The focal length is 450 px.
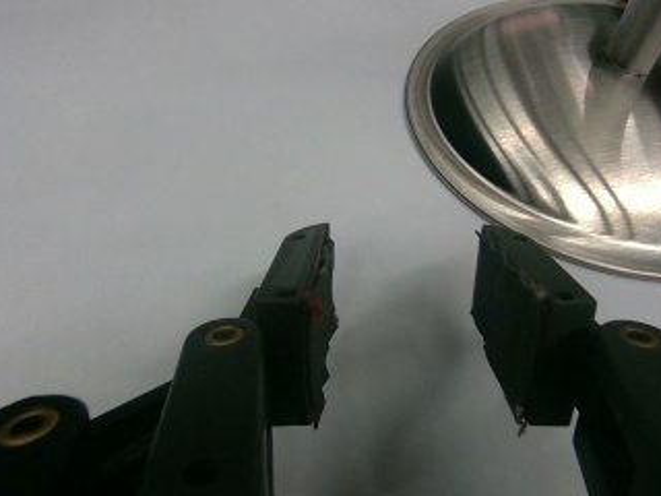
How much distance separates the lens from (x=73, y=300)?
12.5 cm

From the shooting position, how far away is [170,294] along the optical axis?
0.124 m

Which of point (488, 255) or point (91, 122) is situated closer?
point (488, 255)

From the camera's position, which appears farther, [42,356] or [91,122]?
[91,122]

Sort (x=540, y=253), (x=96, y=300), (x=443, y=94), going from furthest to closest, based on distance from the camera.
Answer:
(x=443, y=94), (x=96, y=300), (x=540, y=253)

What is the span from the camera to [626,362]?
0.056 m

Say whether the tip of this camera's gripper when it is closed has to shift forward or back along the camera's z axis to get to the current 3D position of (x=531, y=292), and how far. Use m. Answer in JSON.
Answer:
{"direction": "back", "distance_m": 0.044}

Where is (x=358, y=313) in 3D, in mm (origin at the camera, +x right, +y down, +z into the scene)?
(7, 17, 116)

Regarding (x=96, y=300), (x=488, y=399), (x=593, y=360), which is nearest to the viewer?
(x=593, y=360)

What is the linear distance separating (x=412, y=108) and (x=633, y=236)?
0.081 meters

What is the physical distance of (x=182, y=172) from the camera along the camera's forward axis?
15.0 centimetres

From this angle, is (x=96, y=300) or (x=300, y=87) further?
(x=300, y=87)

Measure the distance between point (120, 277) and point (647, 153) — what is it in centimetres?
16.1

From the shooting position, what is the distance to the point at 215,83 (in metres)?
0.176

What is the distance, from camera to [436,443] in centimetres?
9.7

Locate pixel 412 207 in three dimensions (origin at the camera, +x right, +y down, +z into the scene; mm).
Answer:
(25, -12, 135)

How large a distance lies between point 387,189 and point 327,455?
0.078 metres

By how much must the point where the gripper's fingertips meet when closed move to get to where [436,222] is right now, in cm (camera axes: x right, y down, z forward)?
(1.3, -1.0, 2.0)

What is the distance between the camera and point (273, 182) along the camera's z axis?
0.473 ft

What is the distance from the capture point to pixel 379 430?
0.099 m

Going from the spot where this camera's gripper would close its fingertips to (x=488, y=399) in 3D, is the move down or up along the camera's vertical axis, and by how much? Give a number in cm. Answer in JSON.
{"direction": "down", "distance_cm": 3.3}

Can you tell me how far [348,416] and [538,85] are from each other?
130 millimetres

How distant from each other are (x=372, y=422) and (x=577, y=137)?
0.109 m

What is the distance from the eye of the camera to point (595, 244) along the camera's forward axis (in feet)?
0.390

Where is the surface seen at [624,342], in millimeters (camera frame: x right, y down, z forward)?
(41, 13, 59)

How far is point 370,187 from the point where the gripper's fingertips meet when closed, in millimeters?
37
